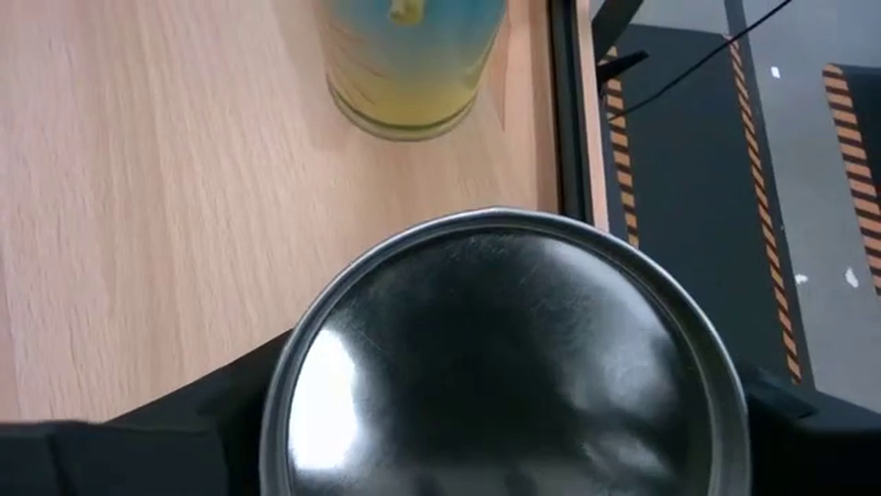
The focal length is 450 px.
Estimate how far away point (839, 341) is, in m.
1.209
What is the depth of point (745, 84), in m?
1.399
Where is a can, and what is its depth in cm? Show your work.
Location: (508, 361)
Endpoints: (282, 352), (726, 352)
Span in the image = 726 − 282 = 444 px
Real span ≈ 7.2 cm
Distance from the camera = focal length × real span ÷ span in the image = 450 × 7.2 ÷ 444 = 7.3 cm
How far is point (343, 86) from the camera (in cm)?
17.4
